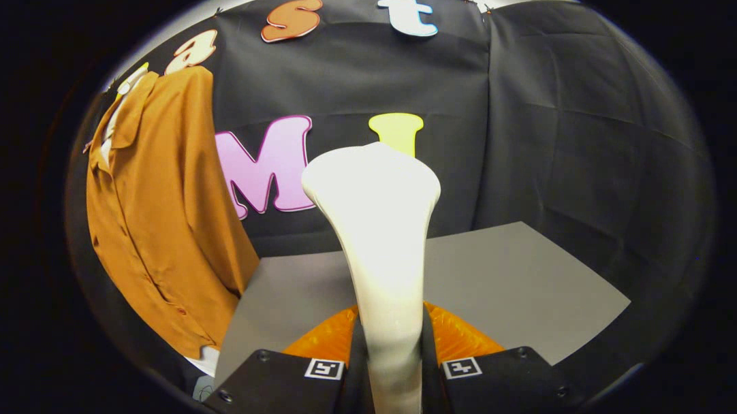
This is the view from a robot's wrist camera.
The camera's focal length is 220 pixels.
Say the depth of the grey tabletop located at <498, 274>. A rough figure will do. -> approximately 0.25 m
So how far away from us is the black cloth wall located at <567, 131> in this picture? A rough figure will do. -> approximately 0.44 m
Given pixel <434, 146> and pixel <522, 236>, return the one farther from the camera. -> pixel <434, 146>
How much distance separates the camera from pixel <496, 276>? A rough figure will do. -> approximately 0.25 m
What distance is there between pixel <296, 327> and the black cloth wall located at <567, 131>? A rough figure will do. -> approximately 0.83 m
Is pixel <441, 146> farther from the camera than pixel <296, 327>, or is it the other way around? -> pixel <441, 146>
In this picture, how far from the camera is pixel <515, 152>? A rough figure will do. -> approximately 0.63 m
